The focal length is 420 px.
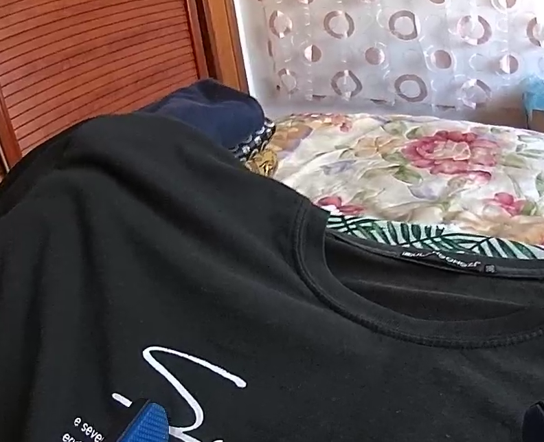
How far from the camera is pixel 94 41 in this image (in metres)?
0.929

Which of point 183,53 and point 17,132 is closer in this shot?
point 17,132

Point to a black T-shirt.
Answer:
(417,365)

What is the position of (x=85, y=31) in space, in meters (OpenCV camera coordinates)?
(-0.466, -0.465, 0.899)

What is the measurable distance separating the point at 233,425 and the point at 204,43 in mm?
1265

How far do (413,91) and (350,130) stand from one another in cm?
77.6

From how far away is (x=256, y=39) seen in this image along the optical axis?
213.6 cm

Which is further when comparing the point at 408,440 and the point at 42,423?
the point at 42,423

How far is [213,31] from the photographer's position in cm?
128.7

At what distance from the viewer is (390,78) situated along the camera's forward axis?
187.7 centimetres

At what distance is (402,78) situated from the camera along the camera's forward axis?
184.4cm

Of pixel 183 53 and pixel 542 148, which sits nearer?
pixel 542 148

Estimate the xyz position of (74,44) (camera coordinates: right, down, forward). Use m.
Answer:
(-0.481, -0.427, 0.881)

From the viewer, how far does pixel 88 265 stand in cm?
28.4

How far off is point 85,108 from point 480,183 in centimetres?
93.9

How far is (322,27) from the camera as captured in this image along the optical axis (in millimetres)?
1916

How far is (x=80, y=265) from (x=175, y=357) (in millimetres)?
100

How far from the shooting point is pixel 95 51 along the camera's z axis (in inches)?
37.05
